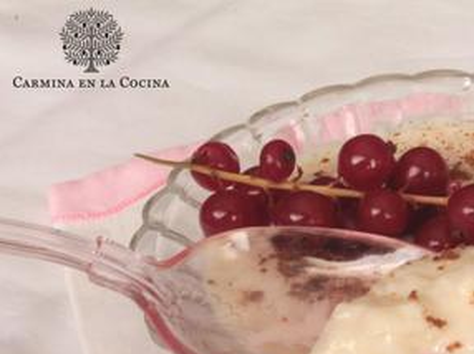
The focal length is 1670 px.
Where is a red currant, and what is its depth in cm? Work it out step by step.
Location: (231, 212)
Opposite edges: (199, 214), (267, 209)
Size in pixels = √((267 − 199)² + (214 − 209)²) = 68 px
Physical size ≈ 1.2 cm
Distance = focal length × physical size ÷ size in pixels = 1670 × 1.2 ÷ 68 = 29.5 cm
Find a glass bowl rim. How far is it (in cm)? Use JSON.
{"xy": [464, 80], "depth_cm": 33.8}
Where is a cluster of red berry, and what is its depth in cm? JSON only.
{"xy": [468, 217], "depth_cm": 27.2}
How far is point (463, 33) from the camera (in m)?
0.42
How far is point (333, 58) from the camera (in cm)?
41.6
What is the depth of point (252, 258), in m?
0.29
